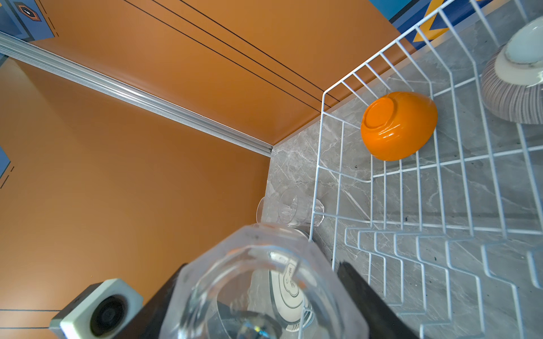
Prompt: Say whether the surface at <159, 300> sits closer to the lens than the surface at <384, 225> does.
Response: Yes.

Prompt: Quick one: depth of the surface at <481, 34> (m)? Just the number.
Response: 0.291

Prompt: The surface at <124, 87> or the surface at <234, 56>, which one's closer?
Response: surface at <234, 56>

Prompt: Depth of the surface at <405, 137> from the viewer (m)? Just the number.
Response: 0.292

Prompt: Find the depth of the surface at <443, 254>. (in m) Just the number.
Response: 0.257

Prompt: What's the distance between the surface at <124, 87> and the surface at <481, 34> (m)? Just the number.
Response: 0.909

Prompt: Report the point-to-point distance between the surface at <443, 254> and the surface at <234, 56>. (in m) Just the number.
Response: 0.548

